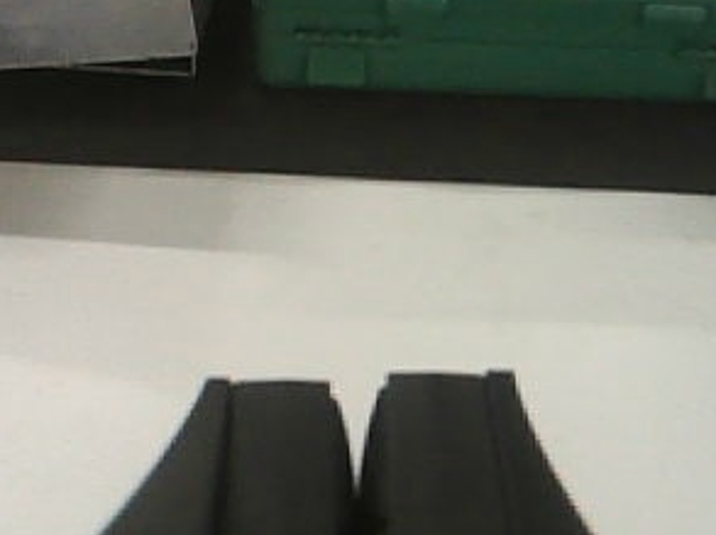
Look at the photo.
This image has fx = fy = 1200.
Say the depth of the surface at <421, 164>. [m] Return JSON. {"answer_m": 0.709}
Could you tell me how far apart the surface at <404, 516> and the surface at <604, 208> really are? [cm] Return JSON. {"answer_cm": 61.7}
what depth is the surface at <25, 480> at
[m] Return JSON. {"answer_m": 0.454}
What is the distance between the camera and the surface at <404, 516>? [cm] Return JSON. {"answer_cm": 9.5}
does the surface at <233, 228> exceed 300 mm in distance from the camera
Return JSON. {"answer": true}
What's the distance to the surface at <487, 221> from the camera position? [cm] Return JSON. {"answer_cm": 66.7}
